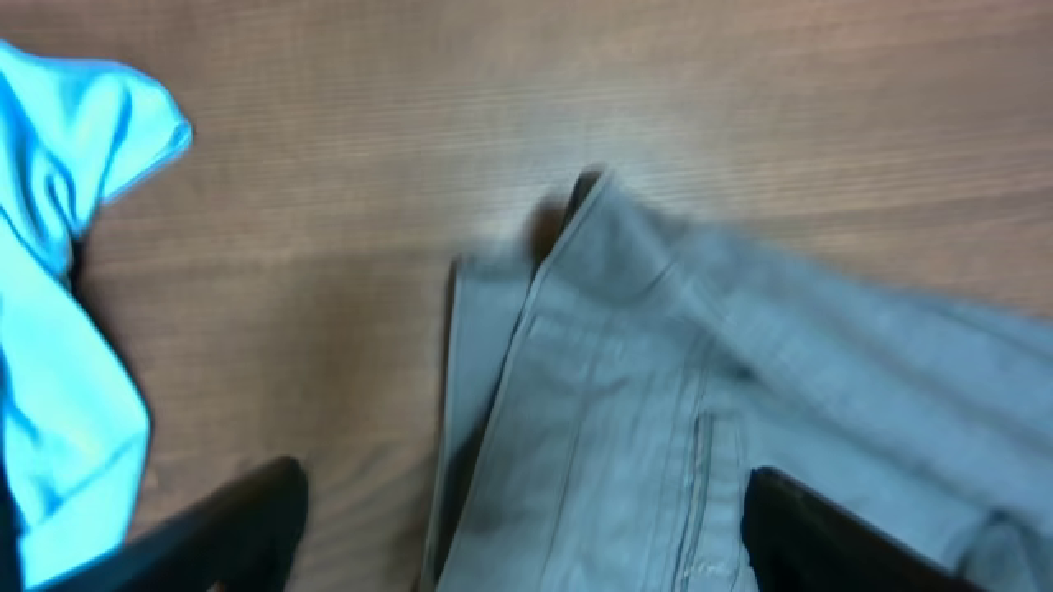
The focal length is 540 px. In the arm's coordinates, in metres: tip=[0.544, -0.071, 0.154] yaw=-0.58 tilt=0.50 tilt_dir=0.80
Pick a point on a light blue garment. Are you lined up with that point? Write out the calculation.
Light blue garment: at (92, 124)
Going straight down, the gripper lands at: (492, 380)
Offset right in the picture ≈ -0.173 m
Offset up in the picture ≈ 0.111 m
Picture right, in the arm's axes = (cos(yaw), sin(yaw)) = (cos(-0.58), sin(-0.58)) = (0.836, -0.548)
Picture up, in the arm's axes = (-sin(yaw), cos(yaw)) = (0.548, 0.836)
Move = offset right * picture right + offset up * picture up = -0.173 * (0.836, -0.548) + 0.111 * (0.548, 0.836) = (-0.084, 0.188) m
Target = tip + move = (0.544, -0.071) + (-0.084, 0.188) = (0.460, 0.117) m
Length of the move = sqrt((-0.084)^2 + 0.188^2) = 0.206 m
Lined up (within 0.02 m)? 0.206 >= 0.02, so no
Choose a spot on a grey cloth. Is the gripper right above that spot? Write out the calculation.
Grey cloth: at (675, 360)
Going straight down, the gripper lands at: (492, 380)
Offset right in the picture ≈ 0.089 m
Offset up in the picture ≈ 0.009 m
Picture right, in the arm's axes = (cos(yaw), sin(yaw)) = (cos(-0.58), sin(-0.58)) = (0.836, -0.548)
Picture up, in the arm's axes = (-sin(yaw), cos(yaw)) = (0.548, 0.836)
Move = offset right * picture right + offset up * picture up = 0.089 * (0.836, -0.548) + 0.009 * (0.548, 0.836) = (0.079, -0.041) m
Target = tip + move = (0.544, -0.071) + (0.079, -0.041) = (0.623, -0.112) m
Length of the move = sqrt(0.079^2 + (-0.041)^2) = 0.089 m
Lined up (within 0.02 m)? 0.089 >= 0.02, so no
